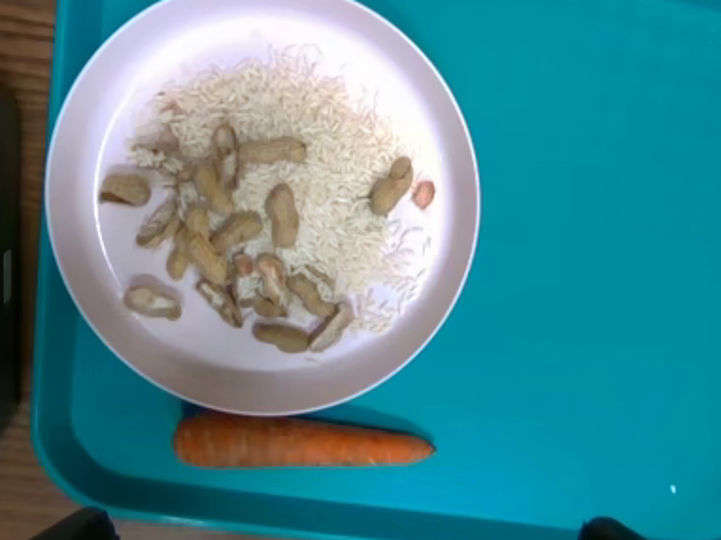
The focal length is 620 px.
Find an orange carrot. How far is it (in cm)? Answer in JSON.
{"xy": [223, 442], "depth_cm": 28.6}
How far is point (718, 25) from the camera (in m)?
0.282
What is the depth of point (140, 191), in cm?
26.9
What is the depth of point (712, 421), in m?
0.337
